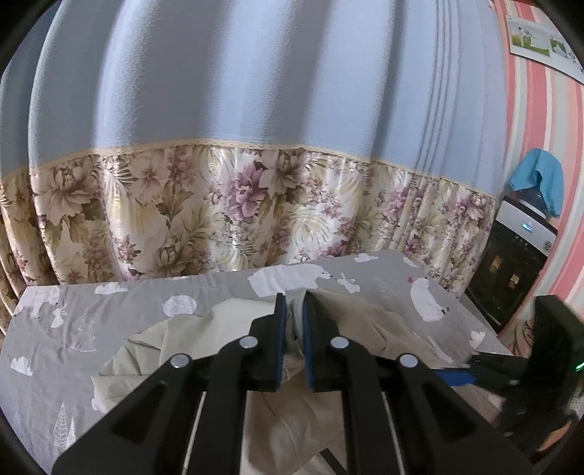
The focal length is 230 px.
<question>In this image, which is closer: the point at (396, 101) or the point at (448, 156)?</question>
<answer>the point at (396, 101)</answer>
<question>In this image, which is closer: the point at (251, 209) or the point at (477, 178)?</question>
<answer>the point at (251, 209)</answer>
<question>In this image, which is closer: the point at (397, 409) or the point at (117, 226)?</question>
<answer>the point at (397, 409)</answer>
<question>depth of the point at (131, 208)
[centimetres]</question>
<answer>31.3 cm</answer>
